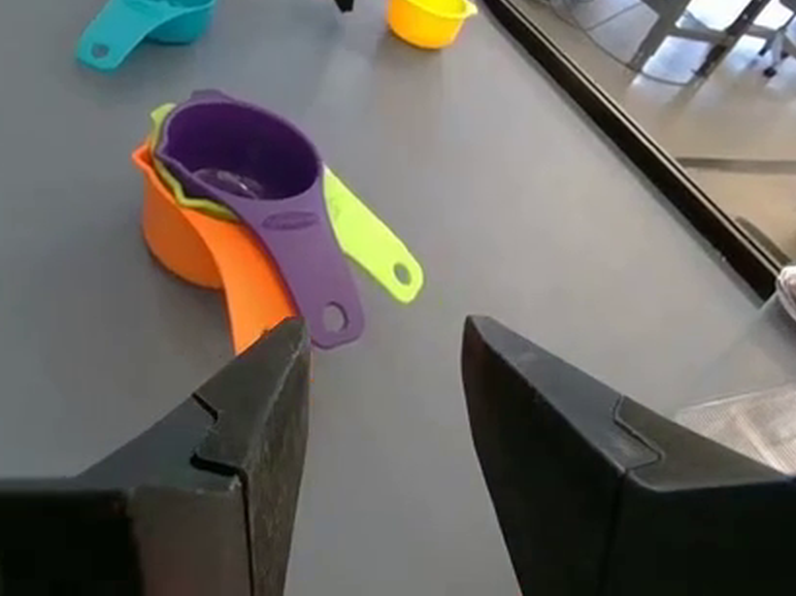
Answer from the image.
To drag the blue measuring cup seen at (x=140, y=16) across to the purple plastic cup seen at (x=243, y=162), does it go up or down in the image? down
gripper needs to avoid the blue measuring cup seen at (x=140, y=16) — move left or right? right
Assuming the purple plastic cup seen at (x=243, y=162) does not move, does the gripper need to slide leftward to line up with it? yes
